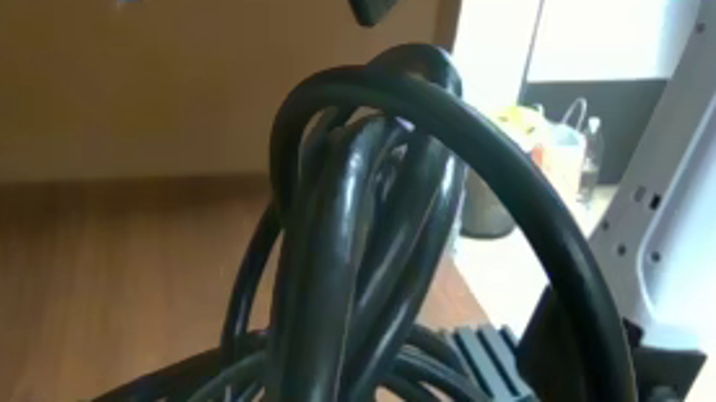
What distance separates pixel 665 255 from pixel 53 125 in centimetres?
68.9

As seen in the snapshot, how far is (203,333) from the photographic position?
69.8 centimetres

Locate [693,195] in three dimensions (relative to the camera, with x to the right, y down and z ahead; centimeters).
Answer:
(16.5, -0.3, 42.6)

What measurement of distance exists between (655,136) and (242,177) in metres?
0.608

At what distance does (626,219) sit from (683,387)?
94 mm

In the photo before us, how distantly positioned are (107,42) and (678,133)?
632 millimetres

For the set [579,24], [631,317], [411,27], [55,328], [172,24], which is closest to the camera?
[631,317]

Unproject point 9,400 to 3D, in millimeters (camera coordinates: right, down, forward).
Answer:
(-256, 146, 605)

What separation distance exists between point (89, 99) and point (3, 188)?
0.138 m

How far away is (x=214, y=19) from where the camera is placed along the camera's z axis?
88.7cm

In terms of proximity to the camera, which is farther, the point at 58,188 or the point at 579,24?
the point at 579,24

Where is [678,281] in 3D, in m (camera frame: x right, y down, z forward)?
(0.162, 0.041, 0.439)

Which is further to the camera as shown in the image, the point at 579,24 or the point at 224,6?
the point at 579,24

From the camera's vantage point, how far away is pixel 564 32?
2754mm

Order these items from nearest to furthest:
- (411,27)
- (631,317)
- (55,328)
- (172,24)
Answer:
(631,317) → (55,328) → (172,24) → (411,27)

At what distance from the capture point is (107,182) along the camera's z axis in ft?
3.082

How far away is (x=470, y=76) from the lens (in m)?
2.736

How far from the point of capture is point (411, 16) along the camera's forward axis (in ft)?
3.068

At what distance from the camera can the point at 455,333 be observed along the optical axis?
0.695m

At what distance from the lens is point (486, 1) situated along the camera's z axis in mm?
2623

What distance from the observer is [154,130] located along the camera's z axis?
3.067 feet
